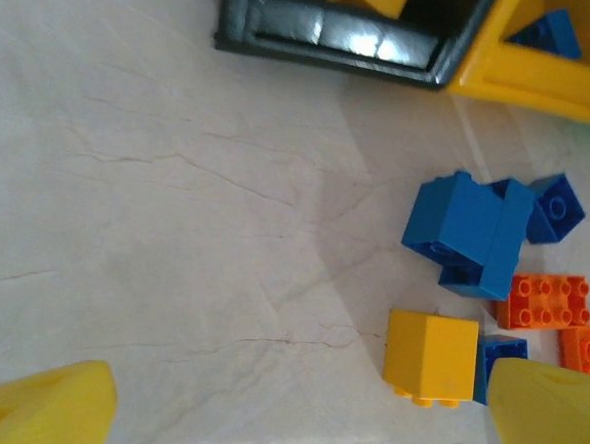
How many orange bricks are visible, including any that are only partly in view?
Two orange bricks are visible.
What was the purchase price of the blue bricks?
Cannot be determined from the photo
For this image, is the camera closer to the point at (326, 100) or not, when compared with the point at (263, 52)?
no
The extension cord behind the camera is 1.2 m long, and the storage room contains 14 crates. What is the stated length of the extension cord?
1.2 m
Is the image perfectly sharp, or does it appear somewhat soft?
Somewhat soft
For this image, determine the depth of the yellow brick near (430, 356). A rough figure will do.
approximately 186 millimeters
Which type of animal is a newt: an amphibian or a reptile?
An amphibian
